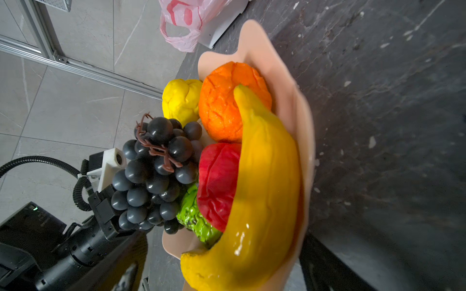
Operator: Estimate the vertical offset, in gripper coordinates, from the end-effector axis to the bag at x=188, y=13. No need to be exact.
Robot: Up 13 centimeters.
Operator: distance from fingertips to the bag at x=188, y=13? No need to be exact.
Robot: 24 centimeters.
